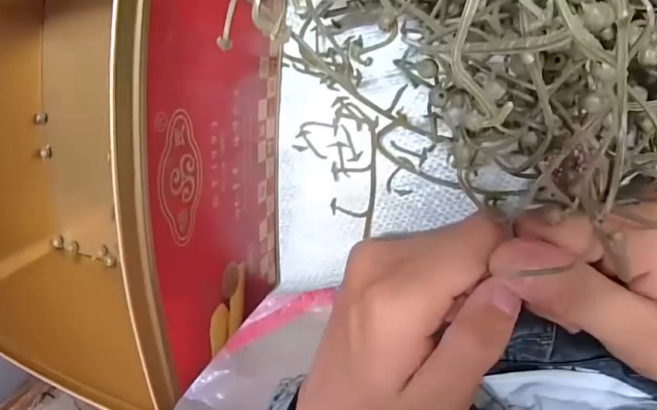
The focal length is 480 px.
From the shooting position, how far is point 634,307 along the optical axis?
132 mm

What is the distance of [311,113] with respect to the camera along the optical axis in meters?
0.231

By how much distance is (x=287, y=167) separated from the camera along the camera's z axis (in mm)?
243

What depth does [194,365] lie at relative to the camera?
180mm

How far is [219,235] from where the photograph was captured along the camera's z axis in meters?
0.191

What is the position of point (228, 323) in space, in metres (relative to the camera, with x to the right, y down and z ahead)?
(-0.046, 0.053, 0.207)

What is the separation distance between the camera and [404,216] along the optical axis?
23.4cm

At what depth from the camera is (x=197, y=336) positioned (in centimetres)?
18.1

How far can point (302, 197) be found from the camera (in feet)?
0.807

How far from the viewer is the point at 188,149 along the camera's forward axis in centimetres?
16.1
